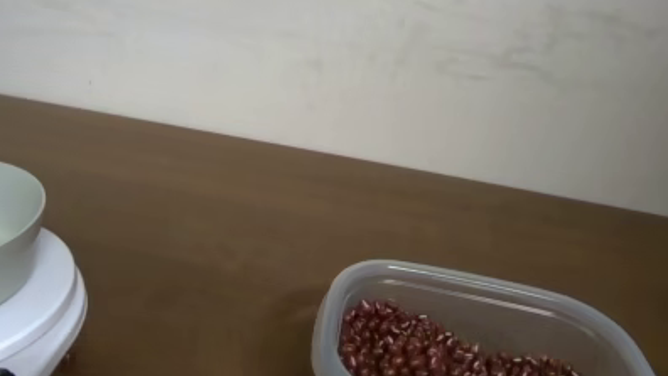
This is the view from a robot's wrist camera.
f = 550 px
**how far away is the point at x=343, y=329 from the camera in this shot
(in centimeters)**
Roughly 28.7 centimeters from the viewpoint.

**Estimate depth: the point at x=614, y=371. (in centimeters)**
About 28.4 centimeters from the camera.

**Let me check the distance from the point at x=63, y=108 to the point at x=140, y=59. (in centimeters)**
Looks like 12.1 centimeters.

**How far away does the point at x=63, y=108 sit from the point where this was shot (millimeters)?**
Around 639 millimeters.

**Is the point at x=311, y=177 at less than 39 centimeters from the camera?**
No.

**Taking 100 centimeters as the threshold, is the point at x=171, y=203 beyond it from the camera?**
No.

